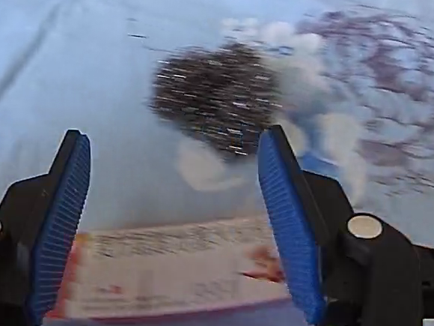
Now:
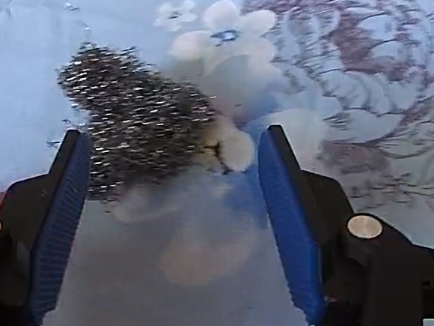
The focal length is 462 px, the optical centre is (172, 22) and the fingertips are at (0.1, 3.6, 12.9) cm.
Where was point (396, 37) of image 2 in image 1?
[418, 67]
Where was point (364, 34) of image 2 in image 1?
[393, 62]
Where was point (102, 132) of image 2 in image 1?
[179, 118]
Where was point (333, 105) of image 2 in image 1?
[367, 113]
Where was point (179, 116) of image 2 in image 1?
[246, 111]
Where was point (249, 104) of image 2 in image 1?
[301, 106]
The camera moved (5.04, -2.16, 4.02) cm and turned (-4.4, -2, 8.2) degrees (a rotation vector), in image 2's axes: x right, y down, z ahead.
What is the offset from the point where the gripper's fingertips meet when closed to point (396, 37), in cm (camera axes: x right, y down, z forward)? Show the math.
Same point in image 1: (418, 67)
Lens distortion: too large to triangulate
Estimated depth ≈ 20.8 cm
Right of the camera ≈ 11.0 cm
Down from the camera ≈ 0.7 cm
From the fingertips = (right, down, depth) − fingertips = (11.0, 0.7, 20.8) − (0.1, 3.6, 12.9) = (10.9, -2.9, 7.9) cm
Between the fingers? no
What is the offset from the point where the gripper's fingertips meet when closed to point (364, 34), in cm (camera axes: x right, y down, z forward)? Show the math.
Same point in image 1: (393, 62)
Lens distortion: too large to triangulate
Estimated depth ≈ 21.6 cm
Right of the camera ≈ 9.5 cm
Down from the camera ≈ 0.6 cm
From the fingertips = (right, down, depth) − fingertips = (9.5, 0.6, 21.6) − (0.1, 3.6, 12.9) = (9.4, -3.0, 8.7) cm
Between the fingers? no
